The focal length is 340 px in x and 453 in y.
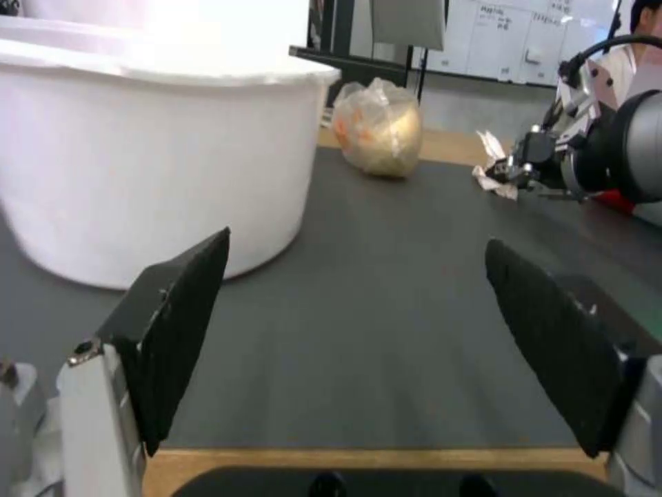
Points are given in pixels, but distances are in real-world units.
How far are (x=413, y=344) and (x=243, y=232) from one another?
98 millimetres

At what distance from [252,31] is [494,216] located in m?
0.576

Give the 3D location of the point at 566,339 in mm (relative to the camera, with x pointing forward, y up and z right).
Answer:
(84, -17, 60)

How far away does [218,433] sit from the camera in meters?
0.121

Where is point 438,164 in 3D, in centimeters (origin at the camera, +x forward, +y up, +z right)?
(46.6, 9.0, 15.0)

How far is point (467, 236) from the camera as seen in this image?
284 millimetres

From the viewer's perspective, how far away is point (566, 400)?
0.280 feet

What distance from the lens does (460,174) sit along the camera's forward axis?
17.25 inches

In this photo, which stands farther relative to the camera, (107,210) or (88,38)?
(88,38)

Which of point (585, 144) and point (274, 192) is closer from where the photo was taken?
point (274, 192)

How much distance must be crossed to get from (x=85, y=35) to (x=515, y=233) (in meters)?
0.373

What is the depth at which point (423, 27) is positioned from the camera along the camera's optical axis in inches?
64.97

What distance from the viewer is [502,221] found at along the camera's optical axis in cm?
32.4

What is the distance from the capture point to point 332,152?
0.443 metres

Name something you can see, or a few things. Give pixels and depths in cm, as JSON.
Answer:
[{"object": "tissue", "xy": [489, 182], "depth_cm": 40.0}]

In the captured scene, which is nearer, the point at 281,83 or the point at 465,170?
the point at 281,83

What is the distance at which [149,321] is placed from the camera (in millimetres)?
78

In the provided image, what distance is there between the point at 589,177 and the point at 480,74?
9.380ft
